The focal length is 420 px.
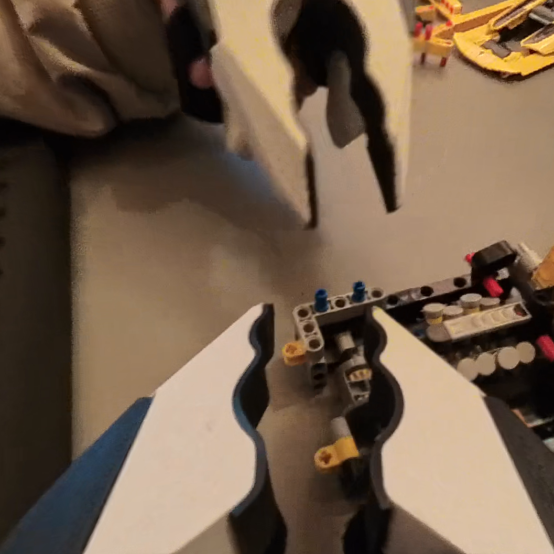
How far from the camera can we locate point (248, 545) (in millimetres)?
66

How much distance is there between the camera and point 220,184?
0.278 meters

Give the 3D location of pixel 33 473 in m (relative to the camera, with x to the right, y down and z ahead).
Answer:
(-0.090, 0.074, 0.158)

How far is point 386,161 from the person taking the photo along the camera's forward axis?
16.7 centimetres

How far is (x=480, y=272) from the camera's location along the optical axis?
0.164 m

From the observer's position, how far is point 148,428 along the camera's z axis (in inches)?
3.34

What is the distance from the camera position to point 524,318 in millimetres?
143

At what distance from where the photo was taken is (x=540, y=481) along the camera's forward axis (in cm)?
6.4

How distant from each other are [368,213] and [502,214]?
77mm

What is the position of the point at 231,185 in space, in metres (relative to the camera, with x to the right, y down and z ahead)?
(-0.025, -0.053, 0.277)

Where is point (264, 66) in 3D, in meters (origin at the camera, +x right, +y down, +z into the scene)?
(-0.003, -0.068, 0.158)

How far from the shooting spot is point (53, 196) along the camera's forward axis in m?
0.264

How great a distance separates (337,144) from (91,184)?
15.8 cm

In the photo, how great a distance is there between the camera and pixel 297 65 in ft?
0.734

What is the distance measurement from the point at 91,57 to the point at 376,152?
0.586ft
